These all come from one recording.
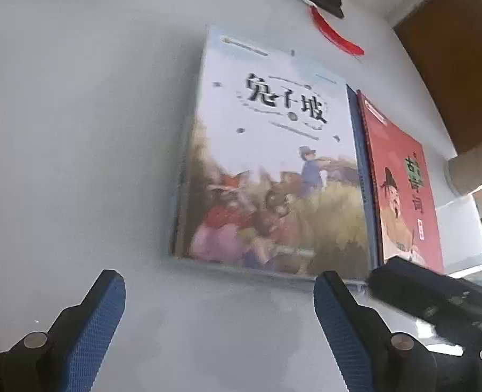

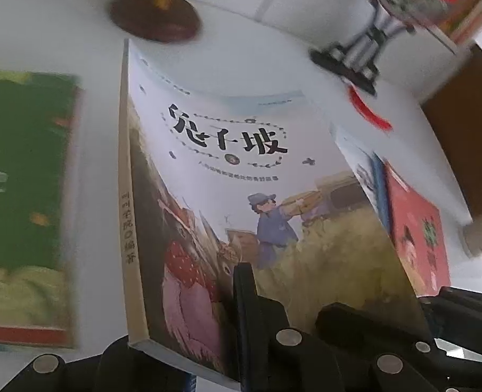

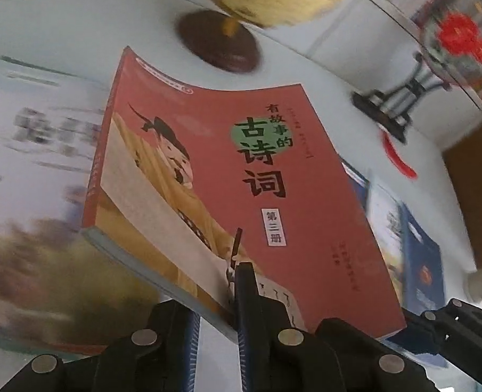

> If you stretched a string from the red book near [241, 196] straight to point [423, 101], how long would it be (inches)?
26.5 inches
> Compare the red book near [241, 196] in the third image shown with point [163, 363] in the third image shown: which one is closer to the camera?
point [163, 363] in the third image shown
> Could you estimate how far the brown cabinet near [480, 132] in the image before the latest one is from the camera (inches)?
23.2 inches
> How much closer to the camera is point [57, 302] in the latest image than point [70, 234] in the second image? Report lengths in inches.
1.9 inches
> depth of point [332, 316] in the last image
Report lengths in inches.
5.9 inches
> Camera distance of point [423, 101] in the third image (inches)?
26.1 inches
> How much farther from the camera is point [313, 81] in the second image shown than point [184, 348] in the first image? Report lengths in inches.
12.4 inches
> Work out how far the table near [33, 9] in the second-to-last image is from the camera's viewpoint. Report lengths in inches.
12.3 inches
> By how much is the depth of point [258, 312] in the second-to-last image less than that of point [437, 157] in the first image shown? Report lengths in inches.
15.1 inches
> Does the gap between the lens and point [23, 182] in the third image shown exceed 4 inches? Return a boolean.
true
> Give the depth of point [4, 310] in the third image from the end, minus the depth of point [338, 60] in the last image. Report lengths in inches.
-17.3 inches
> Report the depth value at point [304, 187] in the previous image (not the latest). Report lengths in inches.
7.8 inches
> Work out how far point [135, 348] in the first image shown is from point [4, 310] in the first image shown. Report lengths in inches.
3.3 inches
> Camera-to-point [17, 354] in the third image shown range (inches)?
6.2 inches
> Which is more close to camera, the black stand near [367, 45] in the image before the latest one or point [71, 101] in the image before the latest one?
point [71, 101] in the image before the latest one
